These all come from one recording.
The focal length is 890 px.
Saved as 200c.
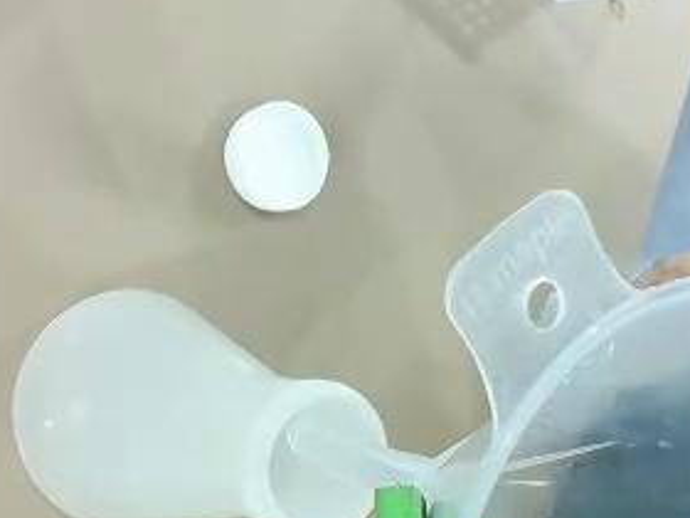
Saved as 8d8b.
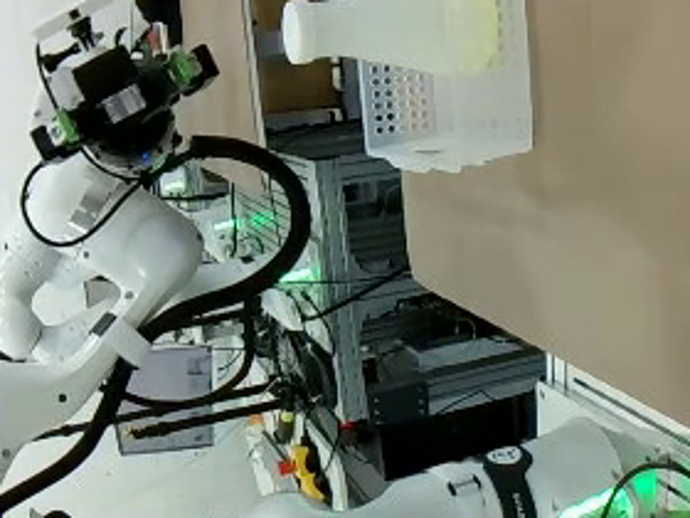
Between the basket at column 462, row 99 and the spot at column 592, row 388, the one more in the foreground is the basket at column 462, row 99.
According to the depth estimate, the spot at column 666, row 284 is 57.4 cm from the camera.
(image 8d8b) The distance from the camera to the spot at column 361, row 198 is 217.0 cm.
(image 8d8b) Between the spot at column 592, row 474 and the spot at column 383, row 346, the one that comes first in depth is the spot at column 592, row 474.
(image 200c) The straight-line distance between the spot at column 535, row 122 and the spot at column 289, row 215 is 19.7 cm.
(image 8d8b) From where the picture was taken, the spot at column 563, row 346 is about 71.6 cm away.
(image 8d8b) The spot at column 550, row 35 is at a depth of 66.6 cm.
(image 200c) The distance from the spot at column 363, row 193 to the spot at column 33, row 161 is 17.9 cm.
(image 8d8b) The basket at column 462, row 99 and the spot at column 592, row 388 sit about 38.5 cm from each other.
